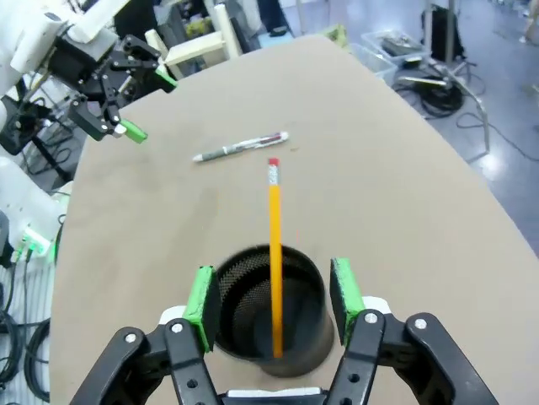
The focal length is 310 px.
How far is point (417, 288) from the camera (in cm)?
25.6
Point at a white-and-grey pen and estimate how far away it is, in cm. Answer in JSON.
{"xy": [239, 147], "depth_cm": 42.2}
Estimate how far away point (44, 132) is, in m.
2.772
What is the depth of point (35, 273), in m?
0.588
